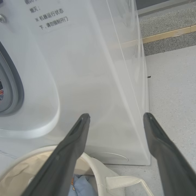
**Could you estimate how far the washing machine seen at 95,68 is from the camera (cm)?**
Looks like 17 centimetres.

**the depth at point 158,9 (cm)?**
Estimated at 102 centimetres.

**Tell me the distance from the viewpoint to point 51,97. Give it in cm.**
26 centimetres, roughly.

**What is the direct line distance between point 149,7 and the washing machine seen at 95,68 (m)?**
That's roughly 1.20 metres.

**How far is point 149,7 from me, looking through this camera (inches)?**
Somewhere near 42 inches.

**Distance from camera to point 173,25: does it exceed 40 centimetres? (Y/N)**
Y

